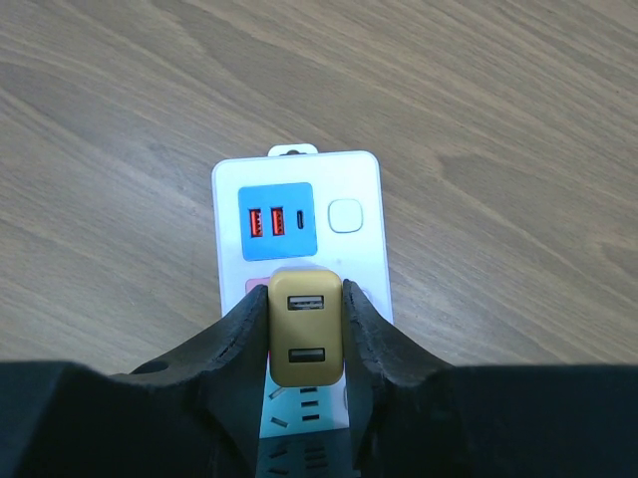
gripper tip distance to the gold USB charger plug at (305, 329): 0.014 meters
